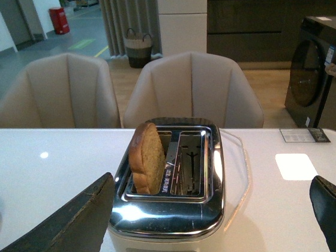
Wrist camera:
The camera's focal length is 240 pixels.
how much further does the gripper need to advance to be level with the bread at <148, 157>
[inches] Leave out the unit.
7.4

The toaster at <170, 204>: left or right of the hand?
left

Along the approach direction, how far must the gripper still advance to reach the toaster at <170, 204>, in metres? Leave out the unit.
0.123

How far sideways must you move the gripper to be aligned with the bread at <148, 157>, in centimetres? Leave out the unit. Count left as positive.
+6.9

